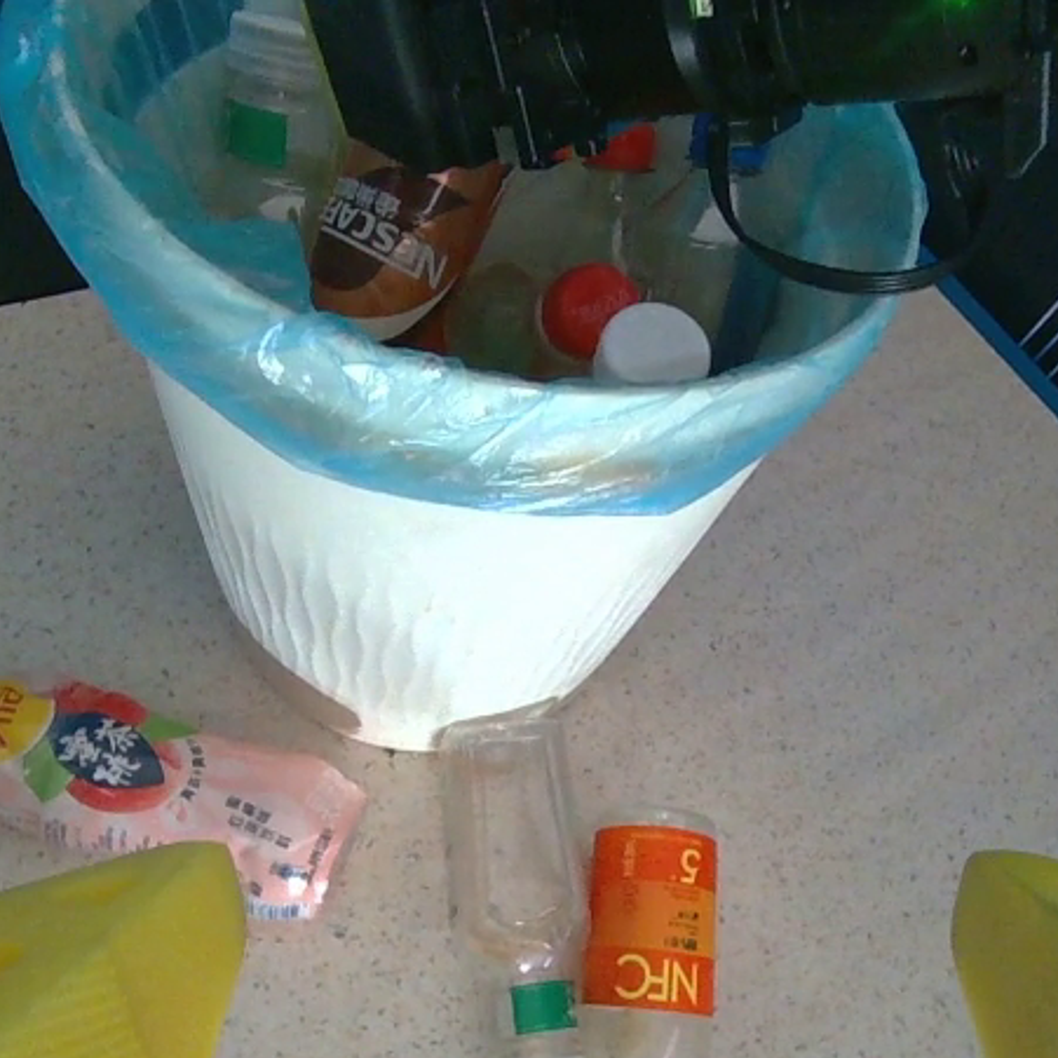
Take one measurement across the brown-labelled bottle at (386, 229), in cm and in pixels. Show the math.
Actual span: about 5.3 cm
Edge pixels: (325, 204), (470, 264)
Span in the image = sqrt((470 - 325)^2 + (264 - 204)^2) = 157 px
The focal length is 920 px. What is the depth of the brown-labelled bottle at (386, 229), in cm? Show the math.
Distance = focal length * actual span / span in the image = 920 * 5.3 / 157 = 31.1 cm
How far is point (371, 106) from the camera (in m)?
0.24
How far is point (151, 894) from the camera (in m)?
0.08
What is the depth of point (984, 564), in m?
0.63
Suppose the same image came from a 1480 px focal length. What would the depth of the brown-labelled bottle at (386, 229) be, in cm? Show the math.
Distance = focal length * actual span / span in the image = 1480 * 5.3 / 157 = 50.0 cm
